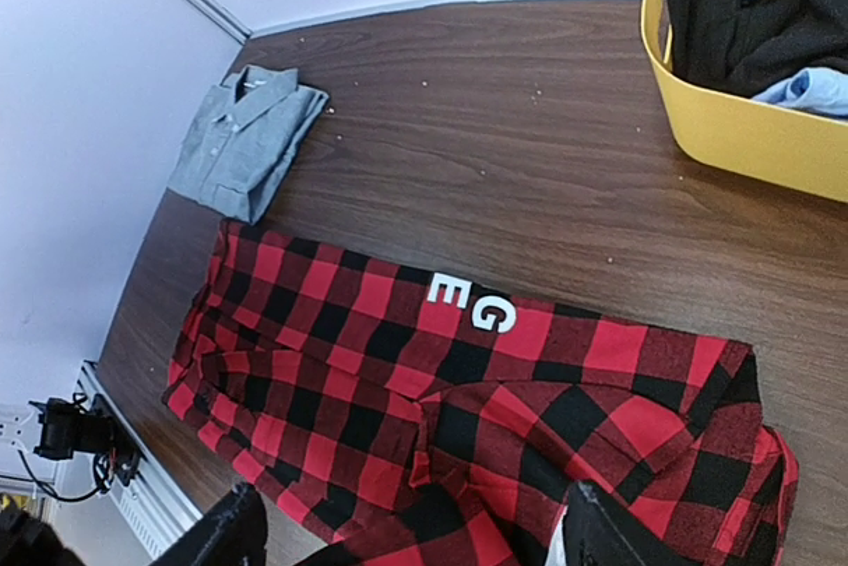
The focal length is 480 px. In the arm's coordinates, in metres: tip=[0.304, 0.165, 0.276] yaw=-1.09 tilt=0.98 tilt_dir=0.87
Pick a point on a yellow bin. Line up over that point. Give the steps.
Yellow bin: at (750, 136)
Where the gripper would land: (597, 474)
Offset right in the picture ~ 0.151 m
Offset up in the picture ~ 0.184 m
Picture right, in the arm's axes = (cos(yaw), sin(yaw)) = (cos(-1.09), sin(-1.09)) = (0.462, -0.887)
Picture up, in the arm's axes = (-sin(yaw), cos(yaw)) = (0.887, 0.462)
Move = offset right * picture right + offset up * picture up = 0.151 * (0.462, -0.887) + 0.184 * (0.887, 0.462) = (0.233, -0.049) m
Goal = tip + move = (0.304, 0.165) + (0.233, -0.049) = (0.537, 0.116) m
Distance to move = sqrt(0.233**2 + (-0.049)**2) = 0.238 m
Lined up before the move (within 0.02 m)? 0.238 >= 0.02, so no
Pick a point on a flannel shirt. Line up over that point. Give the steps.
Flannel shirt: at (375, 361)
Where the gripper would land: (597, 474)
Offset right in the picture ~ -0.175 m
Offset up in the picture ~ 0.108 m
Picture right, in the arm's axes = (cos(yaw), sin(yaw)) = (cos(-1.09), sin(-1.09)) = (0.462, -0.887)
Picture up, in the arm's axes = (-sin(yaw), cos(yaw)) = (0.887, 0.462)
Move = offset right * picture right + offset up * picture up = -0.175 * (0.462, -0.887) + 0.108 * (0.887, 0.462) = (0.015, 0.205) m
Goal = tip + move = (0.304, 0.165) + (0.015, 0.205) = (0.319, 0.370) m
Distance to move = sqrt(0.015**2 + 0.205**2) = 0.206 m
Lined up before the move (within 0.02 m)? 0.206 >= 0.02, so no
